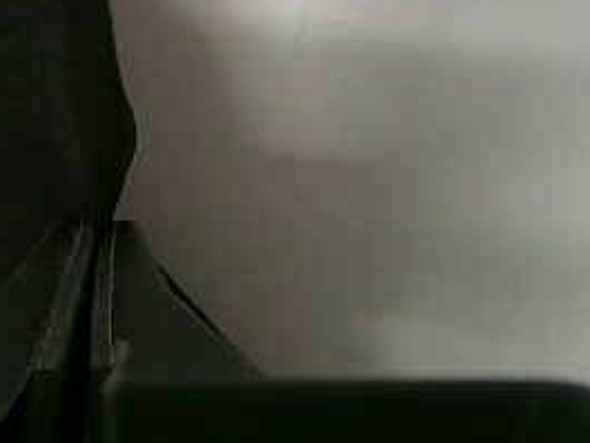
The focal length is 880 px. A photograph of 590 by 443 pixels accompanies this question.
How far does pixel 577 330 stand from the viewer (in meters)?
0.203

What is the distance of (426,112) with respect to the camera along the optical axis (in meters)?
0.186

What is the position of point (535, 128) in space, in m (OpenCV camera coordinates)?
(0.047, -0.019, 0.184)

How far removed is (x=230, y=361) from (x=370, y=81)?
108 millimetres

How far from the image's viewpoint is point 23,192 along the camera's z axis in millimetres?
197

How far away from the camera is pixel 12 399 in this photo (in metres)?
0.071

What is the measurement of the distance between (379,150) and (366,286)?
0.033 metres

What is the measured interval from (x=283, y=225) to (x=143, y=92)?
0.144 feet

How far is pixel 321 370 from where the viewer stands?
0.715 feet

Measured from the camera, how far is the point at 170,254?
0.210 metres

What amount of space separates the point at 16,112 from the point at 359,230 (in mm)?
81

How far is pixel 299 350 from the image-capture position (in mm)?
217

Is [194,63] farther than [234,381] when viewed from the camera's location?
Yes

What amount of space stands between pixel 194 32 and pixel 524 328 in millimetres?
97

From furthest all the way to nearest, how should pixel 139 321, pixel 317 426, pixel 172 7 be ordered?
1. pixel 172 7
2. pixel 139 321
3. pixel 317 426

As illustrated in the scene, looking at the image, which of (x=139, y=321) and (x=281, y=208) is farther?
(x=281, y=208)

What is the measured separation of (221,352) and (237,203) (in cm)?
11.3

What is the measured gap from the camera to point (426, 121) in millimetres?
187

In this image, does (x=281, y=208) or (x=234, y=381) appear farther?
(x=281, y=208)

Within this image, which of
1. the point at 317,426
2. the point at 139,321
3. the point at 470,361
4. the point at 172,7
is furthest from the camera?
the point at 470,361

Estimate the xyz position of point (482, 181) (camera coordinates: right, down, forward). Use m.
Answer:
(0.038, -0.009, 0.191)

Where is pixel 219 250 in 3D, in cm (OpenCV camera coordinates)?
(-1.8, 0.7, 20.7)

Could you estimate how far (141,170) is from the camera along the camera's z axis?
0.201 metres
